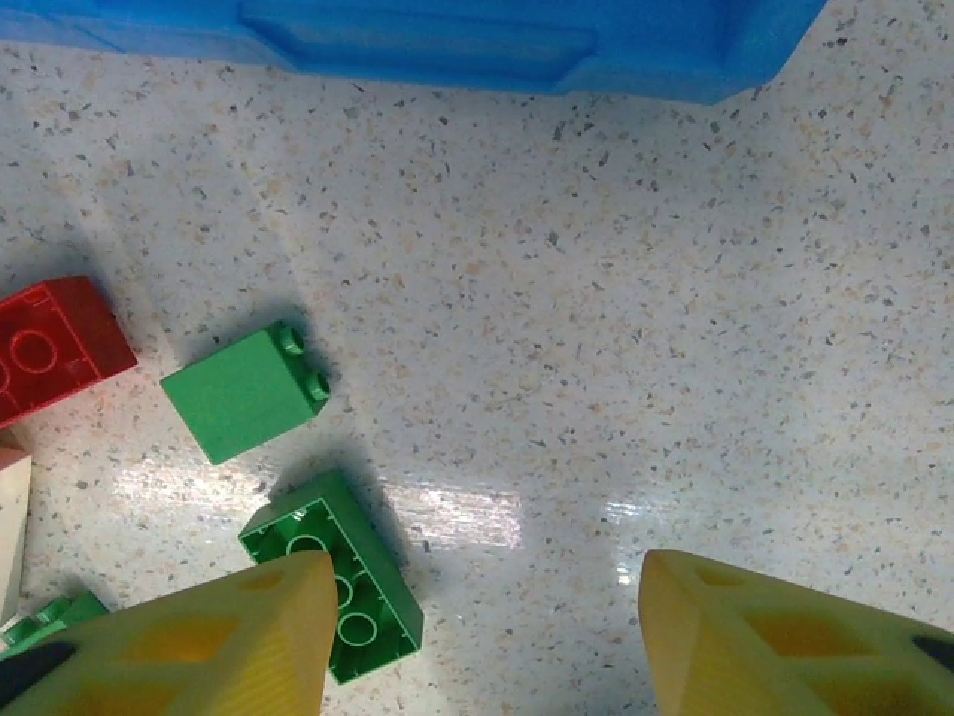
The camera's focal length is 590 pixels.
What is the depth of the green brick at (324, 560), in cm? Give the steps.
Physical size ~ 6.6 cm
Opposite edges: (285, 496), (388, 663)
Apparent size = sqrt((388 - 285)**2 + (663 - 496)**2) = 196 px
Distance from the camera = focal length * physical size / apparent size = 590 * 6.6 / 196 = 19.9 cm
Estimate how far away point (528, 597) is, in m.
0.214
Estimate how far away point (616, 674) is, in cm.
22.3
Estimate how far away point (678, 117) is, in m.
0.176
